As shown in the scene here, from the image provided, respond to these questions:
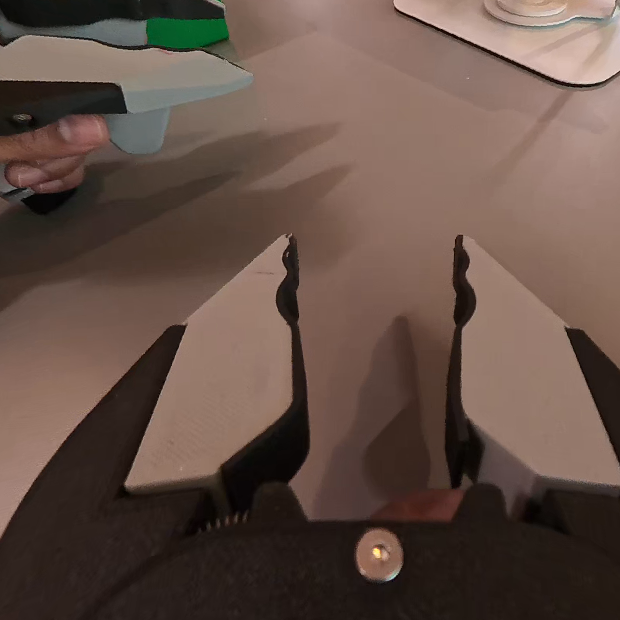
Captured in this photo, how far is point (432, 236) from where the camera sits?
0.216 m

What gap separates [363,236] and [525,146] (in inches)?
5.15

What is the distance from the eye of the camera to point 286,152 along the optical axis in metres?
0.273

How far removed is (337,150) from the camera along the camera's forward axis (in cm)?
26.6

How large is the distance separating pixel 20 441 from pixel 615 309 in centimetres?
27.2

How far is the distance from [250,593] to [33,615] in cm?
2.6

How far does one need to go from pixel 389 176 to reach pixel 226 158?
11.1cm

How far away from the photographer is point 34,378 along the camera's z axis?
0.214m

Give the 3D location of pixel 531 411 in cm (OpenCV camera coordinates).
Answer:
(4.0, 1.8, 6.8)

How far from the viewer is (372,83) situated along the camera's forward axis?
302 mm

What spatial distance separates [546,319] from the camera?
8.7 centimetres

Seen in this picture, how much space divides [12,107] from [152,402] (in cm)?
15.0

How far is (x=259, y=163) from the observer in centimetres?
27.1

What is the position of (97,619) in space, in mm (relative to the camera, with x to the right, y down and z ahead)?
(-22, 33, 52)

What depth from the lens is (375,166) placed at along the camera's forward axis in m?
0.252

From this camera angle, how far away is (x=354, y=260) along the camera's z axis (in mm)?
217

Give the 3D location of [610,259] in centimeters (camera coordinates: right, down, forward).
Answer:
(15.8, -2.7, 18.8)
